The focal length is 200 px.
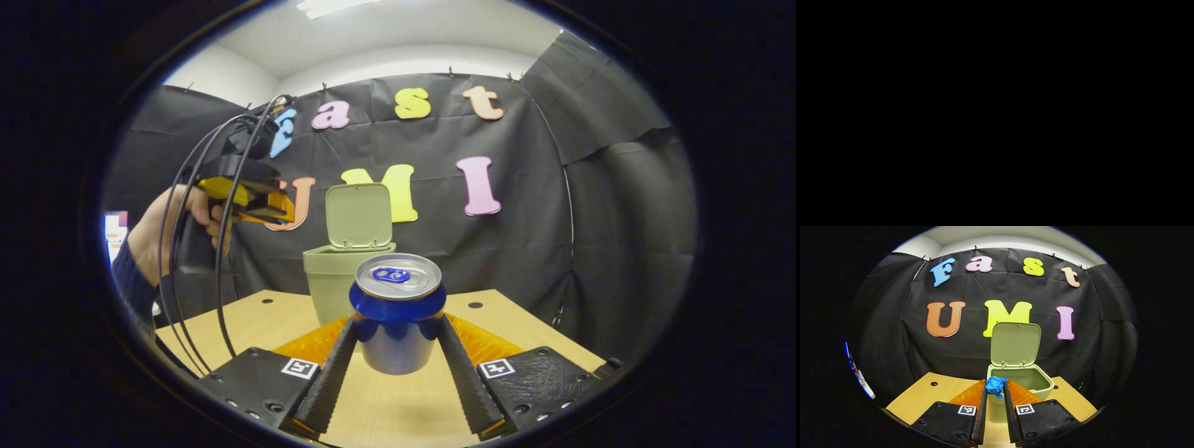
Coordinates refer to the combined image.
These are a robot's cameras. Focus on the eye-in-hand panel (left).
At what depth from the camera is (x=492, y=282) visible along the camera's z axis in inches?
31.84

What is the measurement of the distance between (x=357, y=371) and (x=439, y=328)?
1.181 ft

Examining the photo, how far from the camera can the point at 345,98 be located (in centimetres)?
93.0

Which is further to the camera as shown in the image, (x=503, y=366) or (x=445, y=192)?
(x=445, y=192)

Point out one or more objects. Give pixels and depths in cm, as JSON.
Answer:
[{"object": "counter", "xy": [517, 329], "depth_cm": 42.4}, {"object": "can", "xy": [398, 315], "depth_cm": 9.6}]

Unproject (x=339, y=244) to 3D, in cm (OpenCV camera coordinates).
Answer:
(-18.1, 4.3, 57.3)

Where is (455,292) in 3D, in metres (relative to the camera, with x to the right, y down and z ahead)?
(0.249, 0.314, 0.838)

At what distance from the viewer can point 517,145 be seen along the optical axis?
75.1 cm

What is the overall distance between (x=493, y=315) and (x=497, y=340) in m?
0.572

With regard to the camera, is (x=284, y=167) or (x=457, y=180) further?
(x=284, y=167)

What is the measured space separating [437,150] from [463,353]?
94.9cm

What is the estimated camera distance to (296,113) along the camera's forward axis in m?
0.931

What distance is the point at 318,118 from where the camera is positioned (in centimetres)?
93.5

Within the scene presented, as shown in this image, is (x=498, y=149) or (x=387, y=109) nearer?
(x=498, y=149)

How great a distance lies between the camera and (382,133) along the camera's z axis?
0.910m

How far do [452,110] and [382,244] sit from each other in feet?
2.855

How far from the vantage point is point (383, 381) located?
0.291 metres

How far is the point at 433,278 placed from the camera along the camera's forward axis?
0.113 metres
